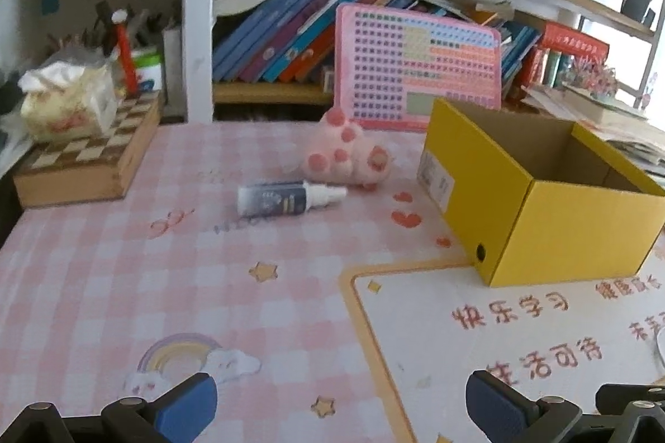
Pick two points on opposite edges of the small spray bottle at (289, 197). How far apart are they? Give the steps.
Actual size ≈ 11.8 cm
Edge pixels: (236, 201), (346, 194)
Size in pixels = √((346 - 236)² + (201 - 194)²) = 110 px
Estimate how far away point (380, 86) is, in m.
0.633
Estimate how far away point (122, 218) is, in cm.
40.0
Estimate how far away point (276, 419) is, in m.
0.259
